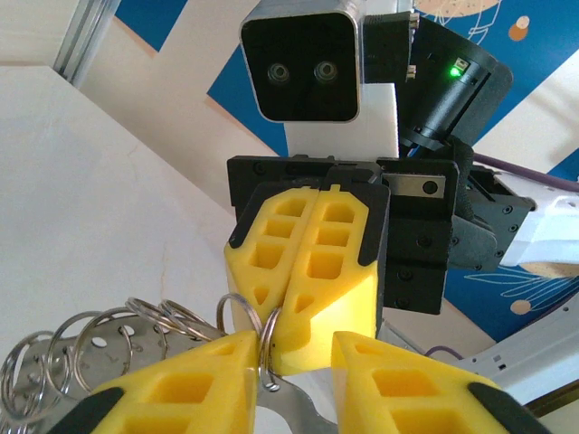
**Question:** Taking depth into account, what's the distance between the spot at (x=342, y=419) and the spot at (x=390, y=245)? Reply in plain English.
**Answer:** The spot at (x=390, y=245) lies at a distance from the spot at (x=342, y=419) of about 3.6 in.

**Question:** Distance between the spot at (x=445, y=233) and the spot at (x=14, y=108) please
Reply in plain English.
**Answer:** From the spot at (x=445, y=233) to the spot at (x=14, y=108) it is 22.8 in.

**Question:** What's the distance between the spot at (x=405, y=295) and the spot at (x=499, y=16)? Reply in plain English.
**Answer:** From the spot at (x=405, y=295) to the spot at (x=499, y=16) it is 22.2 in.

**Question:** Along the viewing direction, how far away is the spot at (x=342, y=419)? Reply in plain English.
**Answer:** The estimated depth of the spot at (x=342, y=419) from the camera is 3.1 in.

**Question:** How far is the spot at (x=14, y=108) from where the picture was taken? Reply in plain English.
**Answer:** The spot at (x=14, y=108) is at a depth of 19.1 in.

**Question:** From this vantage point, how far off is the spot at (x=390, y=245)? Reply in plain English.
**Answer:** The spot at (x=390, y=245) lies at roughly 6.2 in from the camera.

